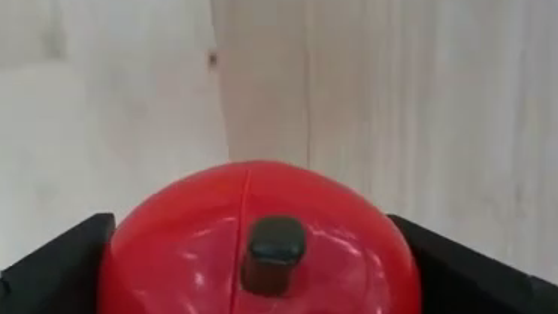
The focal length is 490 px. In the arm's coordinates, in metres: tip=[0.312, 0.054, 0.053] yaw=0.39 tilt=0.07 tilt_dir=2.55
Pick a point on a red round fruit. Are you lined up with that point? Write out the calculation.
Red round fruit: pixel (259, 304)
Spot straight below the gripper: (253, 241)
Offset right in the picture ≈ -0.001 m
Offset up in the picture ≈ 0.008 m, after correcting for the viewing angle (in raw pixels, the point is below the landing spot)
Picture right, in the arm's axes = (cos(yaw), sin(yaw)) = (cos(0.39), sin(0.39)) = (0.925, 0.380)
Picture up, in the arm's axes = (-sin(yaw), cos(yaw)) = (-0.380, 0.925)
Move = offset right × picture right + offset up × picture up = -0.001 × (0.925, 0.380) + 0.008 × (-0.380, 0.925) = (-0.004, 0.007) m
Target = tip + move = (0.312, 0.054) + (-0.004, 0.007) = (0.308, 0.061) m
Distance to move = √((-0.004)² + 0.007²) = 0.008 m
Lined up (within 0.02 m)? 0.008 < 0.02, so yes
